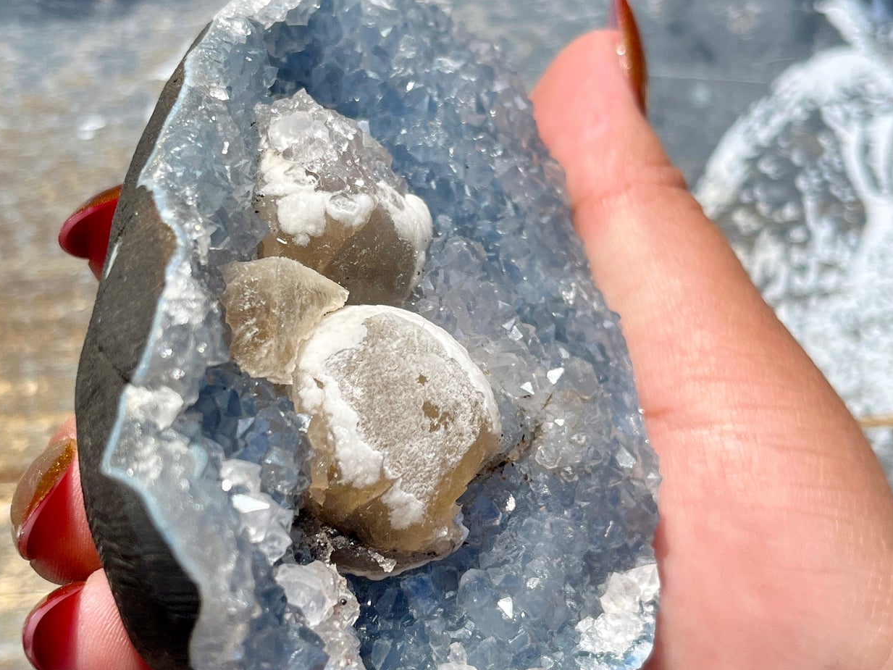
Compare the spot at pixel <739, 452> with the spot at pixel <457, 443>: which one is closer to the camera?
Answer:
the spot at pixel <457, 443>
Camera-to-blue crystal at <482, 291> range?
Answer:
224 millimetres
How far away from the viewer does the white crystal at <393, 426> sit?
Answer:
204 millimetres
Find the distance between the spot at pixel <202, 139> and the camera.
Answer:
207 millimetres
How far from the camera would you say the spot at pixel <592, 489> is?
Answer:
219 millimetres
